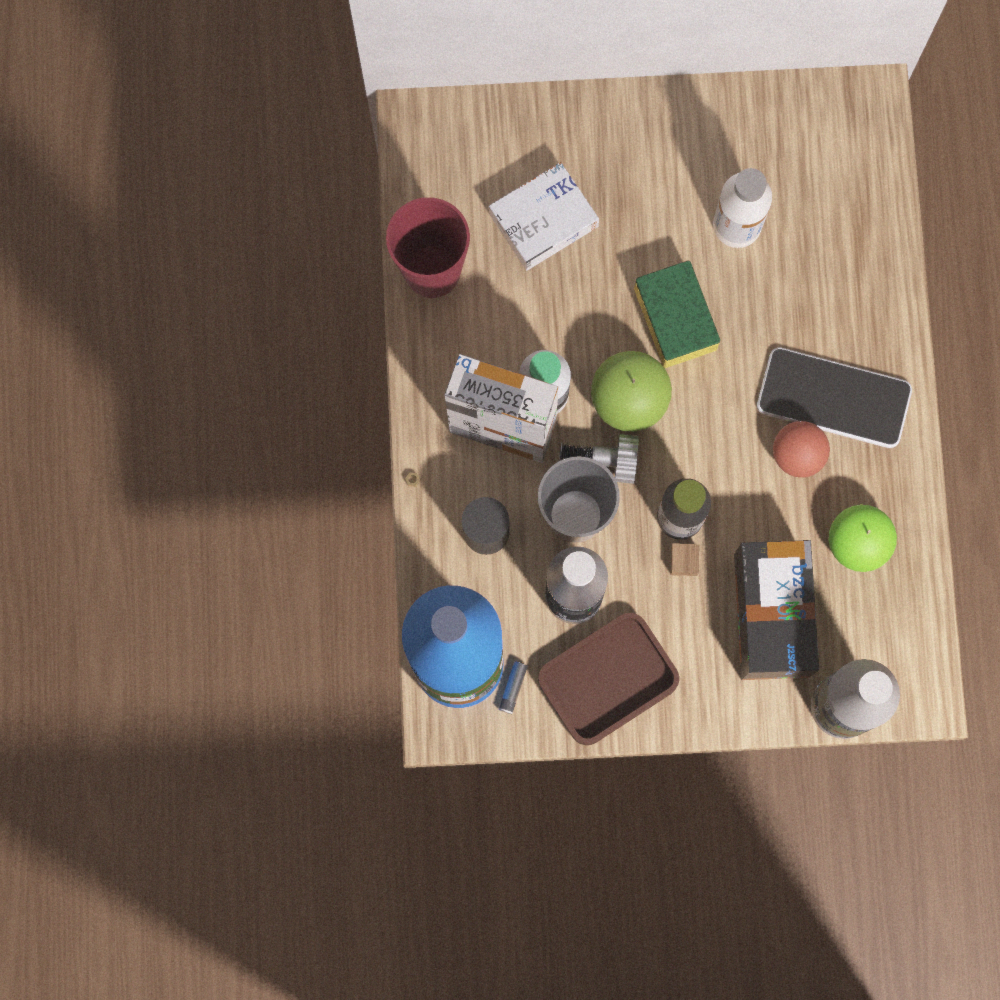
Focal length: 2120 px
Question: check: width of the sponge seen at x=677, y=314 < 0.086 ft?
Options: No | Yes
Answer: No

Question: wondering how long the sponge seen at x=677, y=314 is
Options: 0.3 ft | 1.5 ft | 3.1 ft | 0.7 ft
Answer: 0.3 ft

